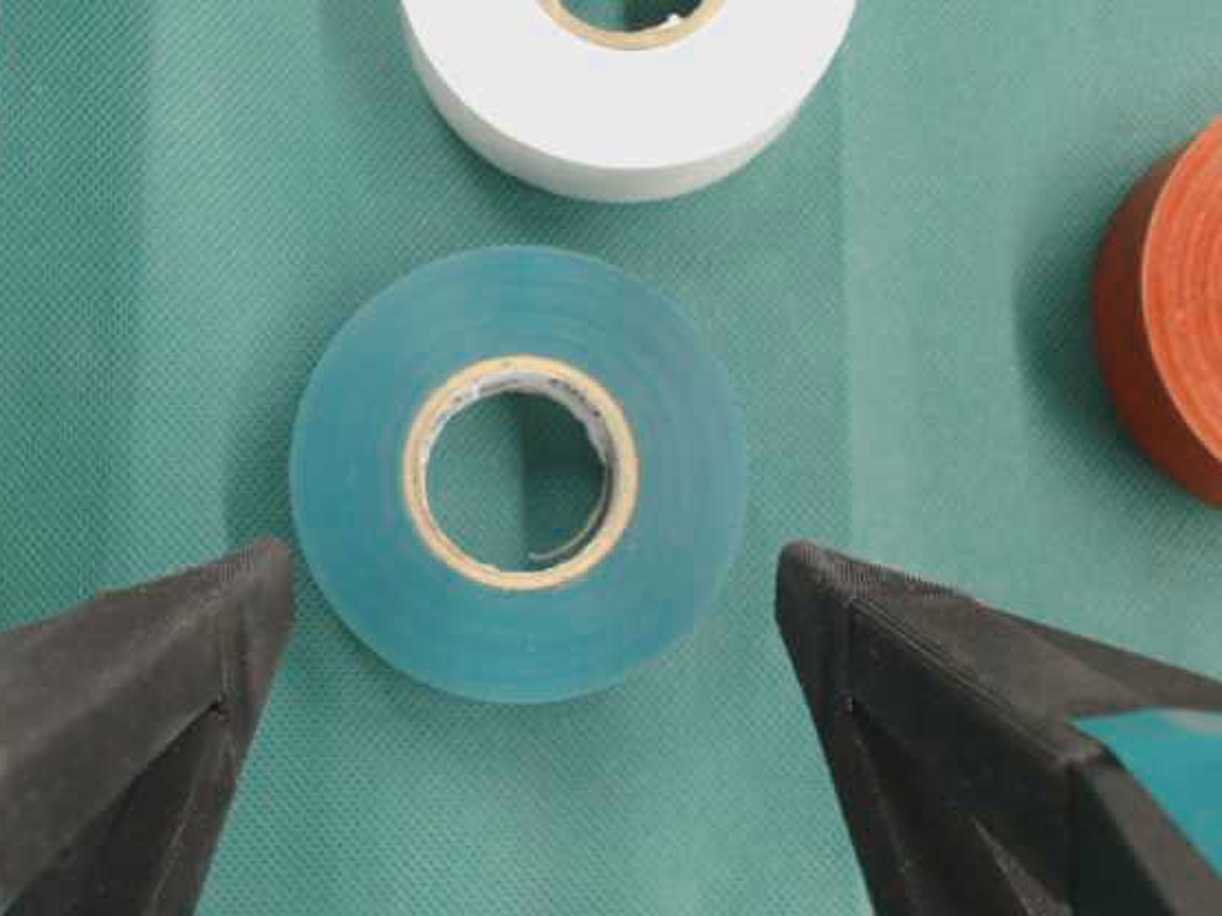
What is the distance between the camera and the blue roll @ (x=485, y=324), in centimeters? 22.1 cm.
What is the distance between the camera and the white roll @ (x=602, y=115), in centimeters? 22.3 cm.
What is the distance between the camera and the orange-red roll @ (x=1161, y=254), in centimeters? 22.5 cm.
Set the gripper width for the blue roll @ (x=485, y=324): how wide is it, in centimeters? 7.1 cm.
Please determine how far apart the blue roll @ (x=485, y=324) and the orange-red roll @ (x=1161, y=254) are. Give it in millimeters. 110 mm.
